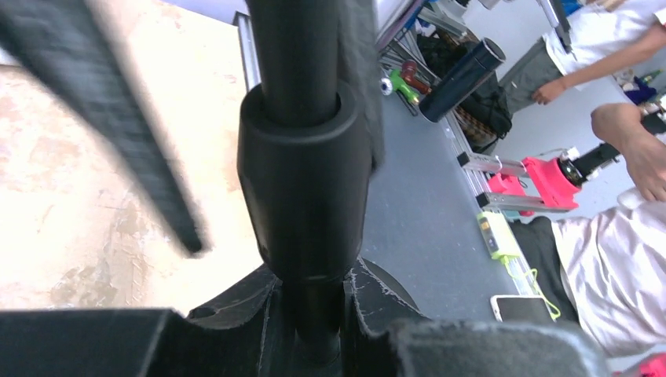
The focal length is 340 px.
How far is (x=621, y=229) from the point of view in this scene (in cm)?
83.8

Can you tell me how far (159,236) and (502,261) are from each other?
2.087 ft

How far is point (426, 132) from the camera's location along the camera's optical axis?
0.81 meters

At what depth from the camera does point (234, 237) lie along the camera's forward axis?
1.406 feet

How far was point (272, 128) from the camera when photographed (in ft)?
0.20

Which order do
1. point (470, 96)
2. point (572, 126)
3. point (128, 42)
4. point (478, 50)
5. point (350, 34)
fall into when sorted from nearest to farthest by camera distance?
point (350, 34) < point (128, 42) < point (478, 50) < point (470, 96) < point (572, 126)

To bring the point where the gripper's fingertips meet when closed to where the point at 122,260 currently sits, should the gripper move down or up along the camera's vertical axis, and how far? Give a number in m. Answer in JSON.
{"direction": "down", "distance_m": 0.048}

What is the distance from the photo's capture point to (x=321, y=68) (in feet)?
0.18

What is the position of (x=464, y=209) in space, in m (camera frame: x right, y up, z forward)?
(0.273, -0.039, 0.728)

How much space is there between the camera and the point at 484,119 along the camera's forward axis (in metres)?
1.33

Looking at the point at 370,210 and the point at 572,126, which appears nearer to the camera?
the point at 370,210

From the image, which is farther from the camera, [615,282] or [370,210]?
[615,282]

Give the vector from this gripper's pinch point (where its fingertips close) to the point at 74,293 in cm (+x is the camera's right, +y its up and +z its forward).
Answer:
(-24.1, -7.2, 16.6)

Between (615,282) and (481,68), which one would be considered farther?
(615,282)

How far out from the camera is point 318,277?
0.09 metres

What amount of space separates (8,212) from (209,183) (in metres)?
0.20

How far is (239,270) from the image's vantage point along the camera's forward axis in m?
0.41

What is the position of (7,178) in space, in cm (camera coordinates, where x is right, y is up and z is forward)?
(-33.0, 1.3, 33.4)

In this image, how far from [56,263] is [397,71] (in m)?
0.74

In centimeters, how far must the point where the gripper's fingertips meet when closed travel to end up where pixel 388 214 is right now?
45.4

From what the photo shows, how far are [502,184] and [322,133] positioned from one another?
88.7cm

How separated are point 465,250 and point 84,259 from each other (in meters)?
0.60

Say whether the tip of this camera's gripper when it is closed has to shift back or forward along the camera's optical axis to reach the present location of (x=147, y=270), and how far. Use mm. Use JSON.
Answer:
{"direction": "forward", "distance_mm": 209}

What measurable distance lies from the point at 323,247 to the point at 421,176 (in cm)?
65.1

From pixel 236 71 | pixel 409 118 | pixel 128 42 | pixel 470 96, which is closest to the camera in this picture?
pixel 128 42

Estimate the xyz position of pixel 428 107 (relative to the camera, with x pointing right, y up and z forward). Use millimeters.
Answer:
(223, 207, 835)

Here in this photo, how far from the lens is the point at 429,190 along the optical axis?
2.283 ft
